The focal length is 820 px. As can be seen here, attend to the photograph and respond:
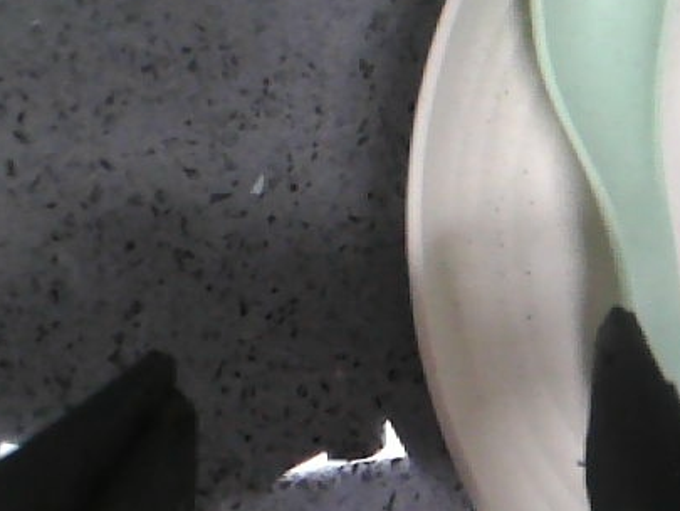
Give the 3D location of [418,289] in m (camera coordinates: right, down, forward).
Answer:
(0.015, 0.007, 0.156)

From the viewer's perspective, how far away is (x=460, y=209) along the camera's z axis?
0.172 m

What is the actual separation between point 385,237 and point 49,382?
73 millimetres

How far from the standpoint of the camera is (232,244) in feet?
0.573

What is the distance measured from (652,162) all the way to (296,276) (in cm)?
8.6

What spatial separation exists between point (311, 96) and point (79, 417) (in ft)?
0.325

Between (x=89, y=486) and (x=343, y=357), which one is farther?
(x=343, y=357)

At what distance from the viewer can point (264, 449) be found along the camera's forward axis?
0.176m

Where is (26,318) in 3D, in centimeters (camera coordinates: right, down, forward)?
(-6.1, 1.2, 16.8)

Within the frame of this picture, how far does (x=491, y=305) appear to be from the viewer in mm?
179

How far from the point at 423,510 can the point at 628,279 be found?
0.070 meters

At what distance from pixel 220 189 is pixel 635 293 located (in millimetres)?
97

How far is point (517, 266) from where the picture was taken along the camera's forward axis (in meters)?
0.185

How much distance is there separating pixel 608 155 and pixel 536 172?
0.054ft

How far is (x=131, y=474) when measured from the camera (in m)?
0.094

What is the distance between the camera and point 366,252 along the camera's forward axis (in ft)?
0.588

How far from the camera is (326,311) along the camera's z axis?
0.583 ft

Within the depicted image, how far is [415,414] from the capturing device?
18.1 cm

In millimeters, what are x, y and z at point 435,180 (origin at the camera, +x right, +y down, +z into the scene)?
(19, -15, 162)

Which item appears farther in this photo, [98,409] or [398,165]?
[398,165]

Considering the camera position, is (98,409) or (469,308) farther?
(469,308)
